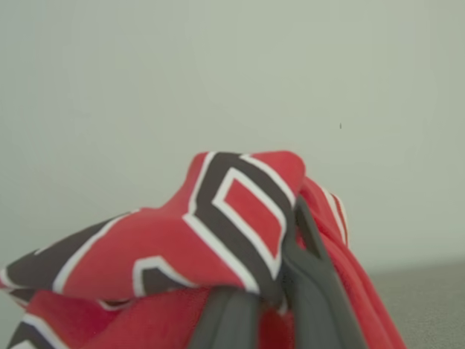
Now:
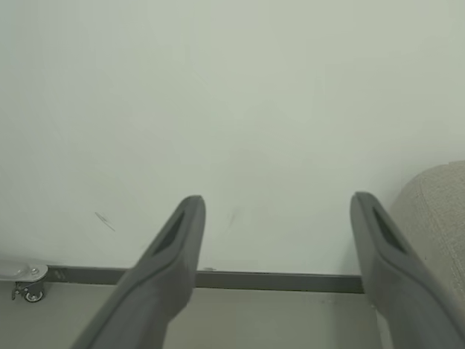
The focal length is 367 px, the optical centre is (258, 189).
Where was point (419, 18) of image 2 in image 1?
[120, 161]
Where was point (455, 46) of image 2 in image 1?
[160, 184]
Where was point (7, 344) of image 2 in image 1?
out of view
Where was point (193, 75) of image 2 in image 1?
out of view
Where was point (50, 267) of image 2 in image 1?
out of view
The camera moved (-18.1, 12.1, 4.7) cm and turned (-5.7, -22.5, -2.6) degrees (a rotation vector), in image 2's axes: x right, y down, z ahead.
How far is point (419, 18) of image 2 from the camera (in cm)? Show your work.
Same point in image 1: (120, 161)
Lens distortion: small
Without the rotation = (120, 161) rotated by (5.7, 22.5, 2.6) degrees = (272, 124)
Shift in x = 272 - 419 = -147 px
Pixels from centre = 272 - 258 = 14 px
Depth = (focal length × move right - pixels from centre × move ahead) / shift = (367 × (-18.1) - 14 × 4.7) / (-147) = (-6642.7 - 65.8) / (-147) = -6708.5 / (-147) = 45.6 cm
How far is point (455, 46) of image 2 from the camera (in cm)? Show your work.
Same point in image 1: (160, 184)
Lens distortion: small
Without the rotation = (160, 184) rotated by (5.7, 22.5, 2.6) degrees = (308, 146)
Shift in x = 308 - 455 = -147 px
Pixels from centre = 308 - 258 = 50 px
Depth = (focal length × move right - pixels from centre × move ahead) / shift = (367 × (-18.1) - 50 × 4.7) / (-147) = (-6642.7 - 235) / (-147) = -6877.7 / (-147) = 46.8 cm
